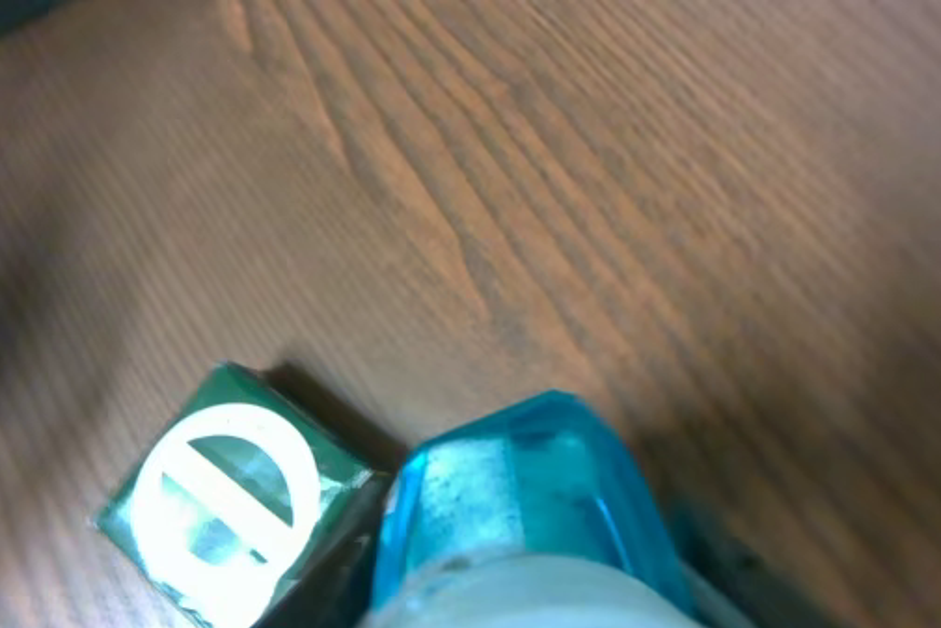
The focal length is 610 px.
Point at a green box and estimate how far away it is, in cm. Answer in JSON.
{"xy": [220, 518], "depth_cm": 17.7}
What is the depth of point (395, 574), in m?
0.077
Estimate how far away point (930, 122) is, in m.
0.219
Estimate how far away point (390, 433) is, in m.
0.205
